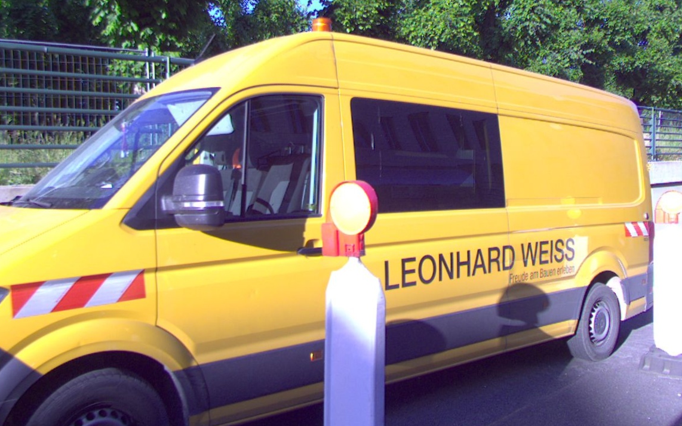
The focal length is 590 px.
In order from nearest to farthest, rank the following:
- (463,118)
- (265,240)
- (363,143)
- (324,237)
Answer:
(265,240) < (324,237) < (363,143) < (463,118)

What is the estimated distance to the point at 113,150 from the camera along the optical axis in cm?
310

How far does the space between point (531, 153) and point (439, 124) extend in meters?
0.88

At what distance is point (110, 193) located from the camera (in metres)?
2.80

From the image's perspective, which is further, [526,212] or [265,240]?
[526,212]

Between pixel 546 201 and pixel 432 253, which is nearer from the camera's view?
pixel 432 253

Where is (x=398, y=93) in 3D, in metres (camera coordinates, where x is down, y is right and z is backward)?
(-0.76, 0.38, -3.93)

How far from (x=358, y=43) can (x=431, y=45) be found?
2.23 feet

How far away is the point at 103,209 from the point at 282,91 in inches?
45.5

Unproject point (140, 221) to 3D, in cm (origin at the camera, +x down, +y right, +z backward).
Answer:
(4, -95, -279)

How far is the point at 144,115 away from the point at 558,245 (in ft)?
11.3

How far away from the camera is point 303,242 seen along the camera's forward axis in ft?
10.8

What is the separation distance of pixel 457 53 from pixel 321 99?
55.2 inches

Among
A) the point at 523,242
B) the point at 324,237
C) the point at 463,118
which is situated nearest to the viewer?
the point at 324,237

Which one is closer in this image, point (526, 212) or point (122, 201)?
point (122, 201)

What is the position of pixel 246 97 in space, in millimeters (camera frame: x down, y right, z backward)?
(-611, -518, -3232)

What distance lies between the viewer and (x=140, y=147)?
3.01m

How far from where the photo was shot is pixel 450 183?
4558mm

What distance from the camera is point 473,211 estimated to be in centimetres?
430

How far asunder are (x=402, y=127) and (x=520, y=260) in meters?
1.48

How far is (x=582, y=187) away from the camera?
208 inches

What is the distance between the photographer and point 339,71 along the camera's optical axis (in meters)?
3.66

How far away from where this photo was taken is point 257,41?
3568 mm
